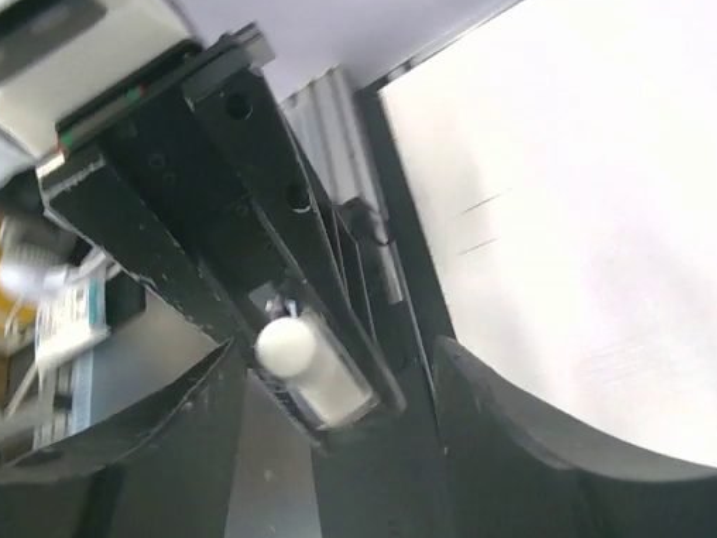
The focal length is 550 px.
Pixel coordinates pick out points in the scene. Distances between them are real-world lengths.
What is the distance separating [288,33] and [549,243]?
0.396m

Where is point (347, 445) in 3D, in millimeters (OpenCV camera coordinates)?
(-10, 160, 493)

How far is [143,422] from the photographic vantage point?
8.7cm

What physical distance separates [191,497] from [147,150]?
4.25 inches

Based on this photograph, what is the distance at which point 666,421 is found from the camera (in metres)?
0.378

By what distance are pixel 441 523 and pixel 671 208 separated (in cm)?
30.3

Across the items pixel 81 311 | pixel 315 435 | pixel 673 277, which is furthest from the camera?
pixel 81 311

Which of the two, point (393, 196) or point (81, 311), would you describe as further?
point (81, 311)

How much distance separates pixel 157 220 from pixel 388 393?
0.093 meters

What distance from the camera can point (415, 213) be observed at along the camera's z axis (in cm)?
55.7

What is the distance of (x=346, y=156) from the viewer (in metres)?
0.633

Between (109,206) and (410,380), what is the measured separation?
0.371 meters

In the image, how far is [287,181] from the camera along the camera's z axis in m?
0.169

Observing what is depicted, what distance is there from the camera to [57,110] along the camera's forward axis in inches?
6.07

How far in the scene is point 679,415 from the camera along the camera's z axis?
0.375 m

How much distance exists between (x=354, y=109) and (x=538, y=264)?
314 millimetres

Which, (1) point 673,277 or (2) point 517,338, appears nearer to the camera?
(1) point 673,277

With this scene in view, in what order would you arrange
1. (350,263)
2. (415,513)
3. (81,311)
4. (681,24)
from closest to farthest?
(350,263) < (415,513) < (681,24) < (81,311)

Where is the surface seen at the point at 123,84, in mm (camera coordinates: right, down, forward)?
(-68, -53, 158)

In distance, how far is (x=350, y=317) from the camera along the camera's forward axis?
0.179m

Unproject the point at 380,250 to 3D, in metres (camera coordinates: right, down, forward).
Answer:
(0.021, -0.018, 0.551)

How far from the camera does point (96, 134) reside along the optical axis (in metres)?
0.153

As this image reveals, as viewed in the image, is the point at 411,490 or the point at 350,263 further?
the point at 411,490
